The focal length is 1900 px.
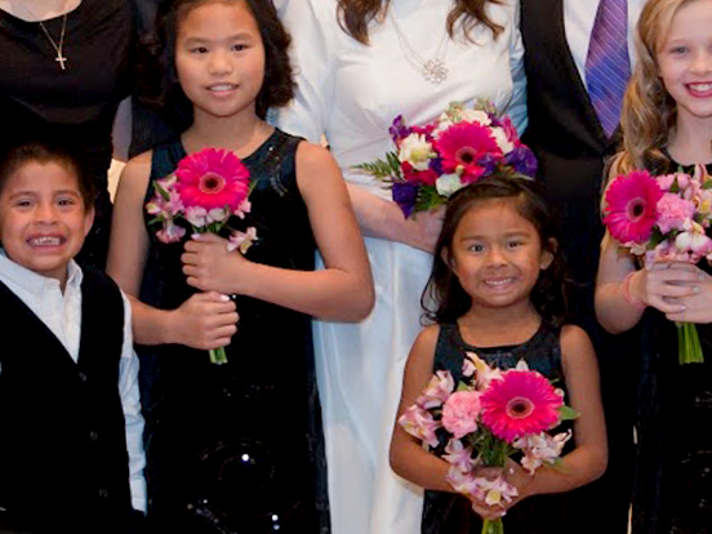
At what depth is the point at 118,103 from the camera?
3357 millimetres

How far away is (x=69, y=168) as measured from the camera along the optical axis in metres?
3.15

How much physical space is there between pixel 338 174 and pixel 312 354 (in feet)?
1.08

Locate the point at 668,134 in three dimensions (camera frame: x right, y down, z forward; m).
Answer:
(0.53, -0.22, 3.18)

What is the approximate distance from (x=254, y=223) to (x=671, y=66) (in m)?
0.75

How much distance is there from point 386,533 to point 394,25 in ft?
2.93

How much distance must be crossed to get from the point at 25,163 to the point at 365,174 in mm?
620

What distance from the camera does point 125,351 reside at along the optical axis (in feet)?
10.6

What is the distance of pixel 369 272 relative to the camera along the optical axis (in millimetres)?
3263

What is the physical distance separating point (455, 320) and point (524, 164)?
299 millimetres

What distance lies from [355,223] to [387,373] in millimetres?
279

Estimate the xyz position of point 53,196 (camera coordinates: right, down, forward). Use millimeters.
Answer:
(-496, -115, 3121)

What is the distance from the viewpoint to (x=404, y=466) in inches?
125

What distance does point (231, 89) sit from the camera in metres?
3.22

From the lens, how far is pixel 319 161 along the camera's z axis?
3251 millimetres

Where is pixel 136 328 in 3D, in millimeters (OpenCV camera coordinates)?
(-373, 104, 3239)

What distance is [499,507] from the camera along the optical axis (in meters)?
3.08

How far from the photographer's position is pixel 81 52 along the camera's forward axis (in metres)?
3.28
